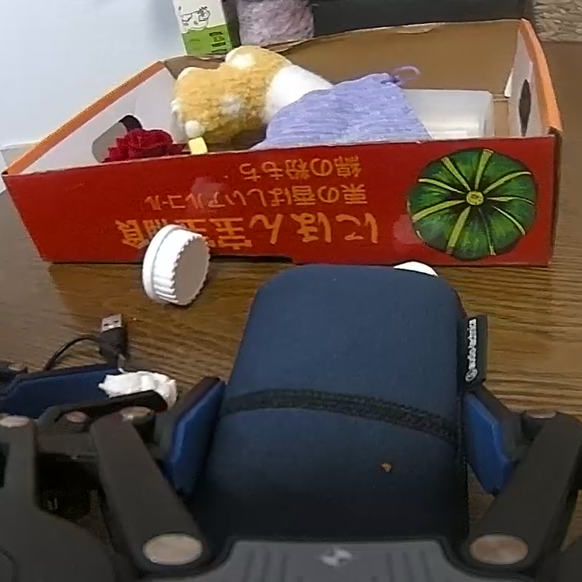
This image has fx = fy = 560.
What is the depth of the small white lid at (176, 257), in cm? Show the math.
Actual size ≈ 4.0 cm
Edge pixels: (169, 303), (182, 226)
Size in the image = √((182 - 169)² + (303 - 226)²) = 78 px
Depth = focal length · actual size / size in the image = 560 · 4.0 / 78 = 28.7 cm
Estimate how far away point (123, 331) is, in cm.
27.4
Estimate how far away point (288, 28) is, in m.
0.699
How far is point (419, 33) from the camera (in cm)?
41.9
